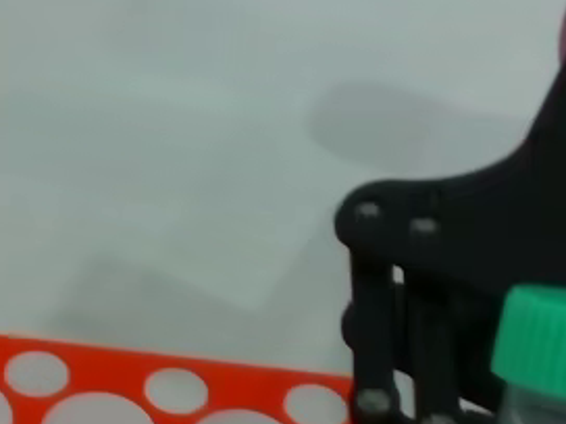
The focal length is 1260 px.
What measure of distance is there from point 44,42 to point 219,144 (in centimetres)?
9.7

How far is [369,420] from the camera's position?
0.743 ft

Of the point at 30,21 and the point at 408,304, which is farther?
the point at 30,21

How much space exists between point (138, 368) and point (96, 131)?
19.3cm

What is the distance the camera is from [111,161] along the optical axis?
485mm

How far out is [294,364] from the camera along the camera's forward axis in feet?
1.365

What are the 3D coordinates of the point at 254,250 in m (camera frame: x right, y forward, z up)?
(-0.010, 0.458, -0.014)

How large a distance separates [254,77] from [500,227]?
0.306m

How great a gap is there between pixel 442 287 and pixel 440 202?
0.018m

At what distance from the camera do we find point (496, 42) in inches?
23.35

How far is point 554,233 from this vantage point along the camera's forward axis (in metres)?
0.246

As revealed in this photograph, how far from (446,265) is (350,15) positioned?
36.3 cm

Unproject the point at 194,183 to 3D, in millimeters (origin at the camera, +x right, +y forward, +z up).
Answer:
(-33, 482, 11)

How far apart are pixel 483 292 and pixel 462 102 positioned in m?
0.318

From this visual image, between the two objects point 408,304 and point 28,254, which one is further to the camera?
point 28,254

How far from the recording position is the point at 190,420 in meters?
0.312

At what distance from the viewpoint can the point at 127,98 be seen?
518 mm

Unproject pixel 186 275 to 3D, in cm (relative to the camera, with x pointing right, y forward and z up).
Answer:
(-3.3, 44.2, -2.2)

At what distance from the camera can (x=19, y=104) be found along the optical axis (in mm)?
505

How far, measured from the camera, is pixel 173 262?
0.446 m
